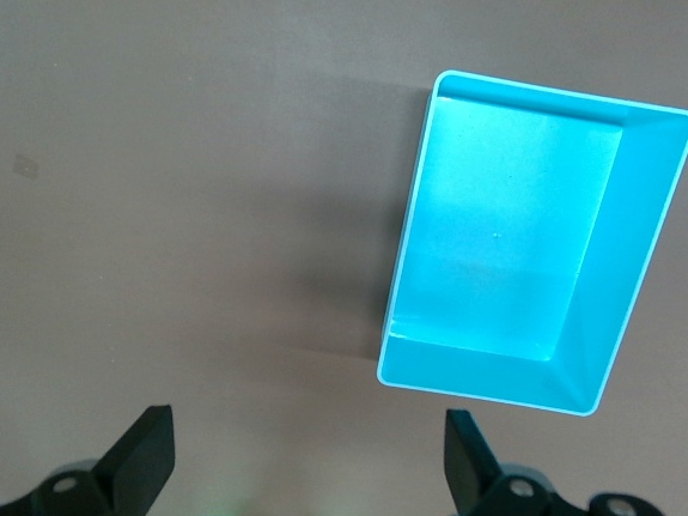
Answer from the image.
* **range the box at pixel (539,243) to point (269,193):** 12.8 inches
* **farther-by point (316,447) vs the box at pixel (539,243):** 3.5 inches
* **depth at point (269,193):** 21.3 inches
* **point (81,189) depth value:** 21.6 inches
